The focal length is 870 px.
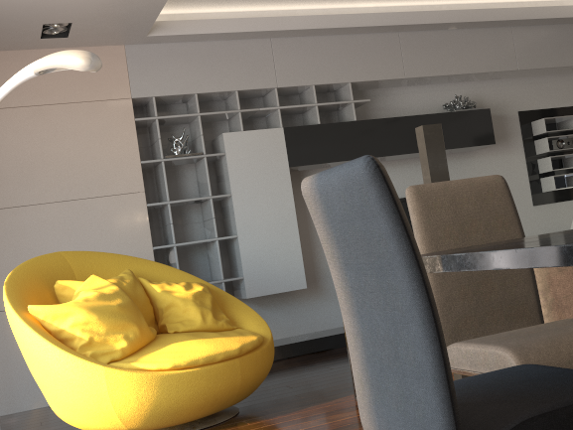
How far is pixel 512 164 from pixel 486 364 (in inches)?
234

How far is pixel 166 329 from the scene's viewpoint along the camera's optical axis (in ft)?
16.1

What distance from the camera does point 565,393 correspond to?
1558 mm

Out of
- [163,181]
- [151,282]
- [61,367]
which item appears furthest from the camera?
[163,181]

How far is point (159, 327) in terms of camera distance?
4.99 m

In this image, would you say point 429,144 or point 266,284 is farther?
point 266,284

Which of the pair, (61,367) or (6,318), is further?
(6,318)

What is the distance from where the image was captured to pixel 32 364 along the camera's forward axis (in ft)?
14.0

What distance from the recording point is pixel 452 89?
7860 mm

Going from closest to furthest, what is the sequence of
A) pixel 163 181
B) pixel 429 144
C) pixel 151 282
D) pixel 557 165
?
1. pixel 429 144
2. pixel 151 282
3. pixel 163 181
4. pixel 557 165

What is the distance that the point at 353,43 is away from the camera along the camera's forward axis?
7.17 m

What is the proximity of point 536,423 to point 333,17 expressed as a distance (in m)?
5.76

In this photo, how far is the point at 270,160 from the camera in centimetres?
687

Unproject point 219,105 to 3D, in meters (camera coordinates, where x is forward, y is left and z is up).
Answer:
(7.16, 0.53, 0.89)

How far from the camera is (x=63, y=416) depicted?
4.32 m

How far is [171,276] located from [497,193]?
3.02m

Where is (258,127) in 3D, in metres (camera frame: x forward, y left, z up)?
(7.24, 0.22, 0.72)

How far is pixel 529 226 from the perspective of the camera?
26.2ft

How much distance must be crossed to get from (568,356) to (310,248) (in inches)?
202

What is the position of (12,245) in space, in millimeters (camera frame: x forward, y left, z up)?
(6252, 1878, -209)

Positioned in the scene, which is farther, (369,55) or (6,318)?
(369,55)

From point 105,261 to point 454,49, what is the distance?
12.3 feet

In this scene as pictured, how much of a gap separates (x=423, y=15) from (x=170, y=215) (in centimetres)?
265
